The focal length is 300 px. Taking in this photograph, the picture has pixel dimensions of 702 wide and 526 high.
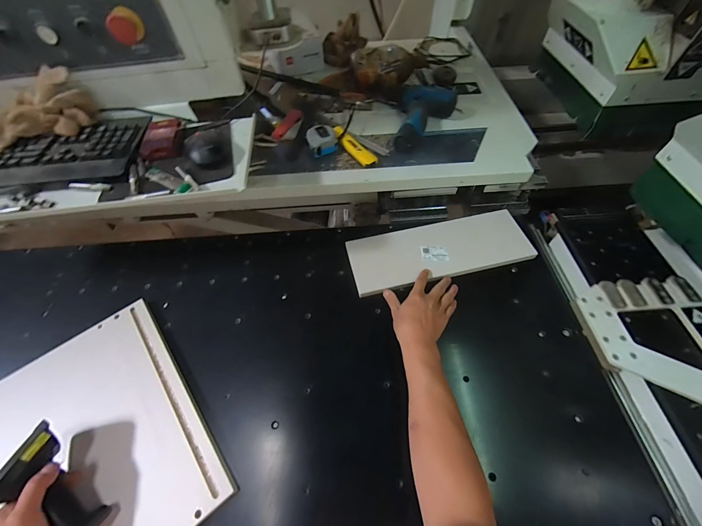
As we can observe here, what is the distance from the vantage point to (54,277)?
2.222ft

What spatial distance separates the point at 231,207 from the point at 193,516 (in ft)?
2.766

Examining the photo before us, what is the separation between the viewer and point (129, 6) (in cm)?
47.2

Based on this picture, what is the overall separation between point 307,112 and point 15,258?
0.798m

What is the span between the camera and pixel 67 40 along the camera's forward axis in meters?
0.492

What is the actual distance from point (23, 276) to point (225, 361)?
0.564 metres

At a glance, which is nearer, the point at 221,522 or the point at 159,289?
the point at 221,522

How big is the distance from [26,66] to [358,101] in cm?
64.7

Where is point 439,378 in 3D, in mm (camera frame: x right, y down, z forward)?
(138, 180, 462)

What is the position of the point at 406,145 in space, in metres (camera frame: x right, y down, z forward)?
(0.120, -0.254, 0.641)

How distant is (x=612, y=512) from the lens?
17.04 inches

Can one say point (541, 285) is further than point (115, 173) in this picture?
Yes

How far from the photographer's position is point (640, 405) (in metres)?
0.545

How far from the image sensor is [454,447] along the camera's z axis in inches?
15.55

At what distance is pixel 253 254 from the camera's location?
2.270 feet

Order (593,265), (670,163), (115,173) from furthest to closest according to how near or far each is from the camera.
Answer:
(593,265)
(670,163)
(115,173)

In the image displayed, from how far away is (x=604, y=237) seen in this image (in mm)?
697

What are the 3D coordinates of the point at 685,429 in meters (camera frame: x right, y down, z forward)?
(0.535, 0.267, 0.478)

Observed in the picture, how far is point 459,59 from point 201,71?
720 mm

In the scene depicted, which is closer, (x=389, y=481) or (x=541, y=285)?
(x=389, y=481)

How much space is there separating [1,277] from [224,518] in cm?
76.4

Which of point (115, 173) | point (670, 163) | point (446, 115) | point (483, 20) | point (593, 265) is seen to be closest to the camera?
point (115, 173)

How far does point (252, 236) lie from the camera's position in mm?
733
